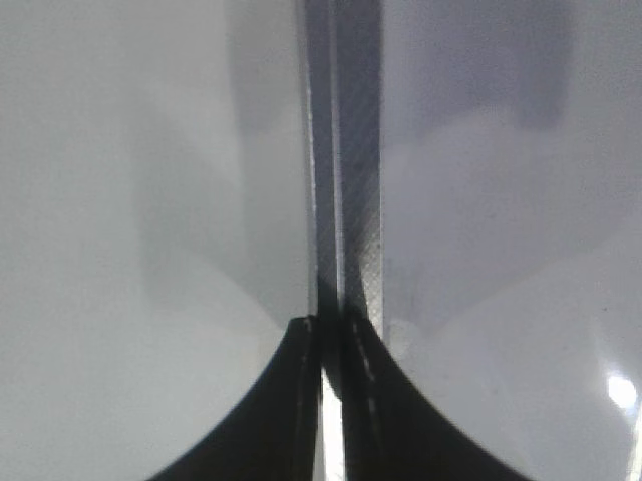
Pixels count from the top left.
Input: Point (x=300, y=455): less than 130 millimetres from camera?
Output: yes
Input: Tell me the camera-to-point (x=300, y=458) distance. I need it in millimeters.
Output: 67 millimetres
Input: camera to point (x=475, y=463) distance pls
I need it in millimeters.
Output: 64 millimetres
